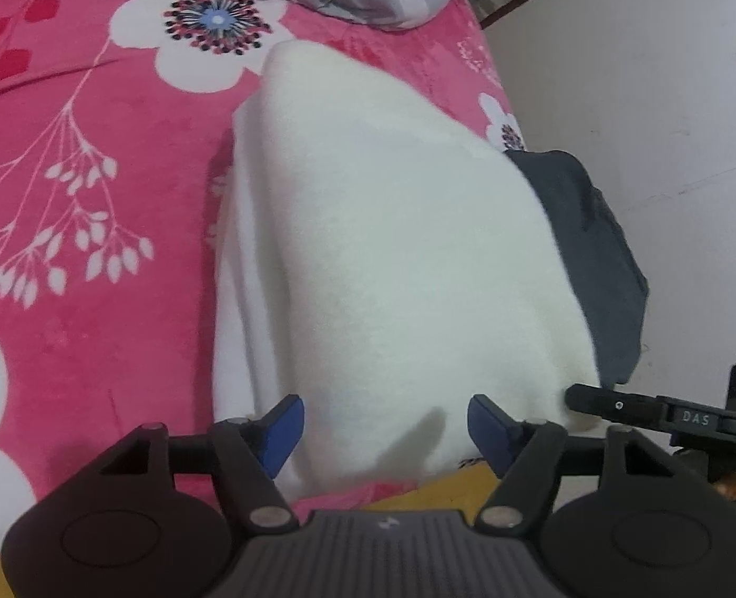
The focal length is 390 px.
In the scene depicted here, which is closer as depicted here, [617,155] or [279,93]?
[279,93]

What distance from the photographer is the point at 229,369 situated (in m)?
0.211

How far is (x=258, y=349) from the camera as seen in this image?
0.640 feet

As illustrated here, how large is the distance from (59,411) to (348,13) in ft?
2.068

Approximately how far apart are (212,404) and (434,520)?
0.869 ft

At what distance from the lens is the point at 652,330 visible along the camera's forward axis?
43.84 inches

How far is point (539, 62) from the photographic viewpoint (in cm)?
150.5

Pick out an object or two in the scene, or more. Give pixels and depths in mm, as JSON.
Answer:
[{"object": "pink floral blanket", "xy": [68, 215], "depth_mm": 246}, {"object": "dark grey cloth", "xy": [594, 246], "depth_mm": 441}, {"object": "folded white garment", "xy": [384, 246], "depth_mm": 196}]

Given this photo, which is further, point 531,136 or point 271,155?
point 531,136

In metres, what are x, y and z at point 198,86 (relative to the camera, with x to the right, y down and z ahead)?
(-0.177, -0.221, 0.337)

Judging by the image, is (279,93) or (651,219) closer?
(279,93)

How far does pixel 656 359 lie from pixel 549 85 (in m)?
1.266

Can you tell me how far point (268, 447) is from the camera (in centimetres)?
10.7

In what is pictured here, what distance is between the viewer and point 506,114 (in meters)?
0.763

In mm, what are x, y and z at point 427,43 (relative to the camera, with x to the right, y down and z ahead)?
(107, -491, 630)

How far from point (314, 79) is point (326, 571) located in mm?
278

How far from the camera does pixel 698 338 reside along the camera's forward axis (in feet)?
3.149

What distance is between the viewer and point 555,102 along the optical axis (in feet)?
4.768
